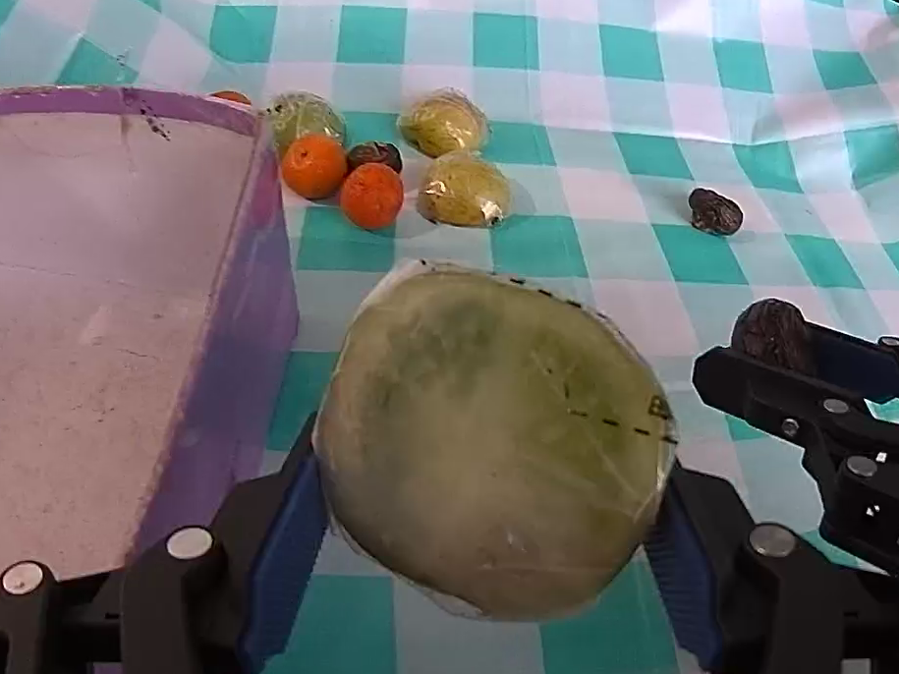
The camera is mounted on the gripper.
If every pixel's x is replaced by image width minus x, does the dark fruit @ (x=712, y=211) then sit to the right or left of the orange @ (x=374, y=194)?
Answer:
left
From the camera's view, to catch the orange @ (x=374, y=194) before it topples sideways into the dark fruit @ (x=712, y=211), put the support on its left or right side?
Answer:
right
